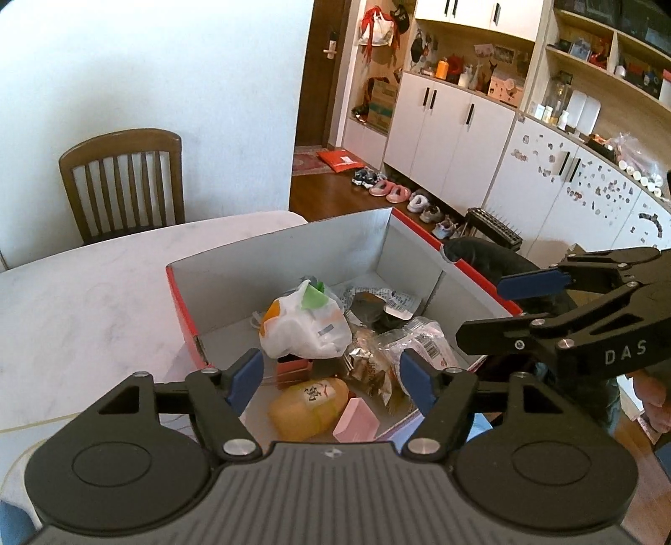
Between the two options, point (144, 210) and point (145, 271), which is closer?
point (145, 271)

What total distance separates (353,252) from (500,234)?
152.6 centimetres

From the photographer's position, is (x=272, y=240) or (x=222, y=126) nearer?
(x=272, y=240)

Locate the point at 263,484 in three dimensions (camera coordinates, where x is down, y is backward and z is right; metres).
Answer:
(0.038, -0.048, -0.013)

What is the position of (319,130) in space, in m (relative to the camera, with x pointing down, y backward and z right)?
(-1.515, -2.939, -0.129)

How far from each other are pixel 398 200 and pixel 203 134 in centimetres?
169.9

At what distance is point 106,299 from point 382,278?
0.385m

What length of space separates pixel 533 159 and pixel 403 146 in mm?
1090

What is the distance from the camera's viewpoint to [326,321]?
264 mm

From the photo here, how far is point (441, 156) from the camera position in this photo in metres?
1.969

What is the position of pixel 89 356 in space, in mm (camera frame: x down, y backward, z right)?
(89, -273, -280)

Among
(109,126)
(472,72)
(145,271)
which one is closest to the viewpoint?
(145,271)

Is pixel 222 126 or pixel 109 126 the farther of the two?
pixel 222 126

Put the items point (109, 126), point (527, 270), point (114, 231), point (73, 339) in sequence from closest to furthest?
point (73, 339), point (527, 270), point (109, 126), point (114, 231)

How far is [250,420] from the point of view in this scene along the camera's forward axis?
263 mm

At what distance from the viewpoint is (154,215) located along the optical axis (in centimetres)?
98.3

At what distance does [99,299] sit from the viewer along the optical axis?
0.334m

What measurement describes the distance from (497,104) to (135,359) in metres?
2.050

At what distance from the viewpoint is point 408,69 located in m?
2.010

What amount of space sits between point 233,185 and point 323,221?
0.959m

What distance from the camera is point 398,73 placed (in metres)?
2.147

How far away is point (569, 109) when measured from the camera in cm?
127.0

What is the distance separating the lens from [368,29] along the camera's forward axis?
6.991ft
